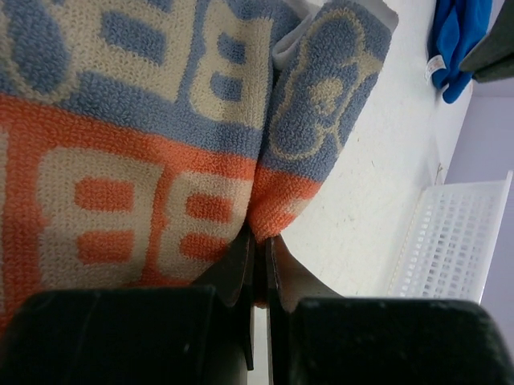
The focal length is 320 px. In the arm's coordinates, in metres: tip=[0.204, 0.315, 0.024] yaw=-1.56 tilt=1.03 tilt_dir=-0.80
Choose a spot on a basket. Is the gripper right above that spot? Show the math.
Basket: at (448, 246)
Where the gripper would land: (253, 233)
Gap right in the image: about 0.349 m
Gap up in the image: about -0.110 m
Image right, in the arm's axes = (cos(yaw), sin(yaw)) = (cos(-1.56), sin(-1.56)) = (0.011, -1.000)
Image up, in the arm's axes = (-sin(yaw), cos(yaw)) = (1.000, 0.011)
Move = gap right * image right + gap up * image up = 0.349 * (0.011, -1.000) + (-0.110) * (1.000, 0.011) = (-0.106, -0.350) m
Target = tip + move = (0.204, 0.315) + (-0.106, -0.350) = (0.098, -0.035) m
Distance to move = sqrt((-0.106)^2 + (-0.350)^2) = 0.366 m
Lined up (within 0.02 m)? 0.366 >= 0.02, so no
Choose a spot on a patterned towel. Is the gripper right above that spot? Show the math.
Patterned towel: at (152, 134)
Where the gripper would land: (253, 233)
Gap right in the image: about -0.048 m
Gap up in the image: about 0.049 m
Image right, in the arm's axes = (cos(yaw), sin(yaw)) = (cos(-1.56), sin(-1.56)) = (0.011, -1.000)
Image up, in the arm's axes = (-sin(yaw), cos(yaw)) = (1.000, 0.011)
Move = gap right * image right + gap up * image up = -0.048 * (0.011, -1.000) + 0.049 * (1.000, 0.011) = (0.048, 0.049) m
Target = tip + move = (0.204, 0.315) + (0.048, 0.049) = (0.252, 0.364) m
Distance to move = sqrt(0.048^2 + 0.049^2) = 0.069 m
Lined up (within 0.02 m)? 0.069 >= 0.02, so no
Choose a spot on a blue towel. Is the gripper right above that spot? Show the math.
Blue towel: at (461, 20)
Where the gripper would land: (253, 233)
Gap right in the image: about 0.325 m
Gap up in the image: about 0.161 m
Image right, in the arm's axes = (cos(yaw), sin(yaw)) = (cos(-1.56), sin(-1.56)) = (0.011, -1.000)
Image up, in the arm's axes = (-sin(yaw), cos(yaw)) = (1.000, 0.011)
Move = gap right * image right + gap up * image up = 0.325 * (0.011, -1.000) + 0.161 * (1.000, 0.011) = (0.165, -0.323) m
Target = tip + move = (0.204, 0.315) + (0.165, -0.323) = (0.369, -0.008) m
Distance to move = sqrt(0.165^2 + (-0.323)^2) = 0.363 m
Lined up (within 0.02 m)? 0.363 >= 0.02, so no
